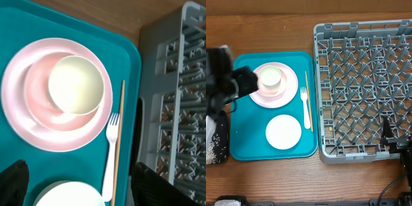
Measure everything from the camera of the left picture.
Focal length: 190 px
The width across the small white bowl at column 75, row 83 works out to 7.5 cm.
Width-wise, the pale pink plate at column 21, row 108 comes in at 18.7 cm.
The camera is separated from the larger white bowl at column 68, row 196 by 27.0 cm.
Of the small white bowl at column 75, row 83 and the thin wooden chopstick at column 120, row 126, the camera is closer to the small white bowl.
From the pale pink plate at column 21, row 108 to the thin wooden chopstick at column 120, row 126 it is 18.6 cm.
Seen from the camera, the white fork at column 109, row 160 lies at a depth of 34.2 cm.
